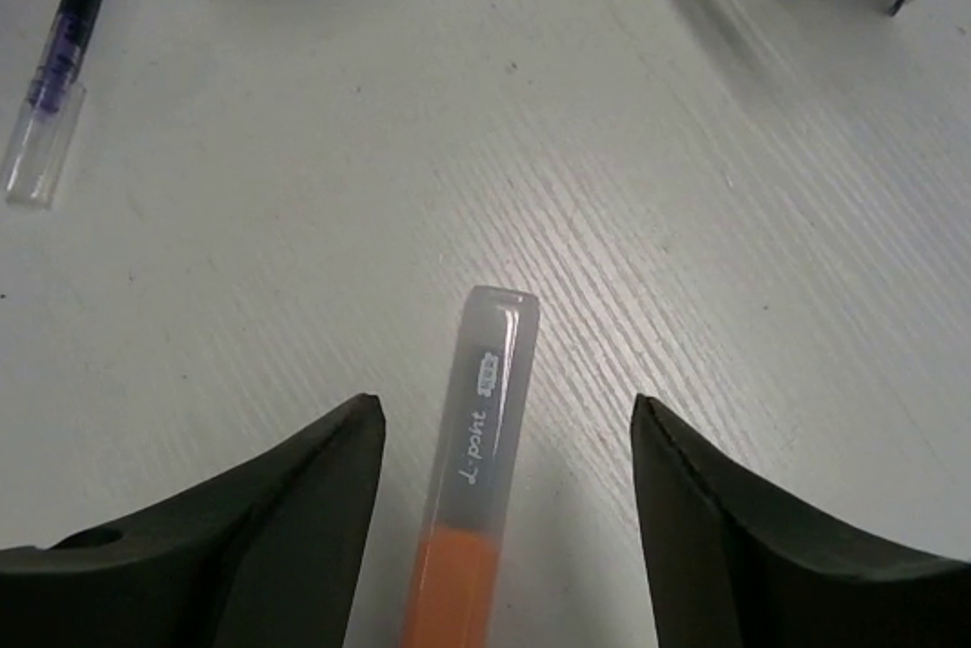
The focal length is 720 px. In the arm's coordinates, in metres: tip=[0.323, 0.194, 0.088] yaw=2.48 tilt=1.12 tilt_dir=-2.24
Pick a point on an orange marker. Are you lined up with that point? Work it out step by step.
Orange marker: pixel (453, 579)
Spot straight below the gripper: (510, 440)
Gap right in the image ≈ -0.016 m
Gap up in the image ≈ -0.039 m
Image right, in the arm's axes = (cos(yaw), sin(yaw)) = (cos(2.48), sin(2.48)) = (-0.789, 0.614)
Image up, in the arm's axes = (-sin(yaw), cos(yaw)) = (-0.614, -0.789)
Move = gap right × image right + gap up × image up = -0.016 × (-0.789, 0.614) + (-0.039) × (-0.614, -0.789) = (0.037, 0.021) m
New position = tip + move = (0.323, 0.194) + (0.037, 0.021) = (0.360, 0.215) m
Length of the move = √(0.037² + 0.021²) = 0.043 m
Lined up (within 0.02 m)? 0.043 ≥ 0.02, so no
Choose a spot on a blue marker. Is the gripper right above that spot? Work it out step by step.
Blue marker: pixel (37, 150)
Spot straight below the gripper: (510, 440)
Gap right in the image ≈ -0.157 m
Gap up in the image ≈ 0.092 m
Image right, in the arm's axes = (cos(yaw), sin(yaw)) = (cos(2.48), sin(2.48)) = (-0.789, 0.614)
Image up, in the arm's axes = (-sin(yaw), cos(yaw)) = (-0.614, -0.789)
Move = gap right × image right + gap up × image up = -0.157 × (-0.789, 0.614) + 0.092 × (-0.614, -0.789) = (0.067, -0.169) m
New position = tip + move = (0.323, 0.194) + (0.067, -0.169) = (0.390, 0.025) m
Length of the move = √(0.067² + (-0.169)²) = 0.182 m
Lined up (within 0.02 m)? 0.182 ≥ 0.02, so no
